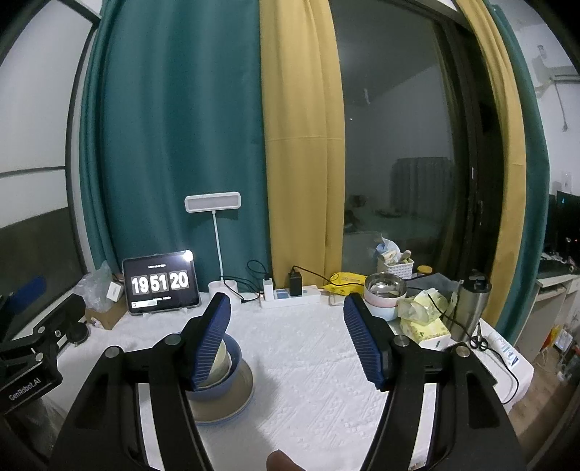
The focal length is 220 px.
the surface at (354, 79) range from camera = 82.0 cm
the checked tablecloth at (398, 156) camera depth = Checked tablecloth not found
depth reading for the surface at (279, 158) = 57.3 cm
